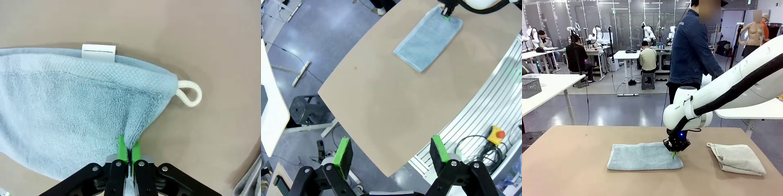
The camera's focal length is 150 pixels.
camera-to-white label at (98, 53) distance: 4.8 inches
est. distance the blue towel at (65, 110) to the point at (202, 80): 5.3 inches
camera-to-point at (172, 65) distance: 4.8 inches
lens-to-blue towel at (65, 110) distance: 5.4 inches
nearer of the point at (246, 81) and the point at (187, 149): the point at (246, 81)
range to the point at (78, 187): 2.9 inches
the point at (246, 81)–the white label at (98, 53) distance: 6.0 inches
camera-to-point at (24, 134) distance: 6.0 inches
